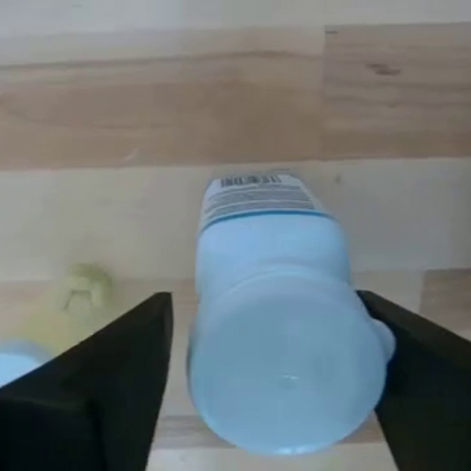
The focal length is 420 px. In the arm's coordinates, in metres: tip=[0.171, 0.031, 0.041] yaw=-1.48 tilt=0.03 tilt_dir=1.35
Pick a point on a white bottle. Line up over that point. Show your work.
White bottle: at (274, 314)
Where the gripper would land: (264, 309)
Gap right in the image ≈ 0.000 m
Gap up in the image ≈ 0.018 m
Image right, in the arm's axes = (cos(yaw), sin(yaw)) = (cos(-1.48), sin(-1.48)) = (0.091, -0.996)
Image up, in the arm's axes = (-sin(yaw), cos(yaw)) = (0.996, 0.091)
Move = gap right × image right + gap up × image up = 0.000 × (0.091, -0.996) + 0.018 × (0.996, 0.091) = (0.018, 0.002) m
Goal = tip + move = (0.171, 0.031) + (0.018, 0.002) = (0.189, 0.033) m
Distance to move = √(0.018² + 0.002²) = 0.018 m
Lined up before moving (within 0.02 m)? 0.018 < 0.02, so yes
